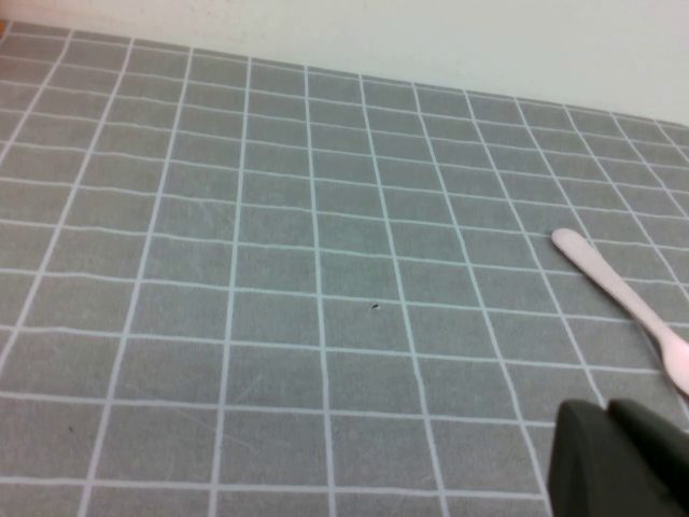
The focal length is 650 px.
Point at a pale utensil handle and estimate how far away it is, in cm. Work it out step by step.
Location: (571, 242)
Opposite edges: (557, 230), (667, 334)
Apparent size = sqrt((667 - 557)^2 + (334 - 230)^2) = 151 px
True size: about 9.7 cm
Distance = focal length * true size / apparent size = 650 * 9.7 / 151 = 41.8 cm
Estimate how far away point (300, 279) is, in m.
0.368
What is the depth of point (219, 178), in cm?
42.0
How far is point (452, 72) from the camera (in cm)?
57.2
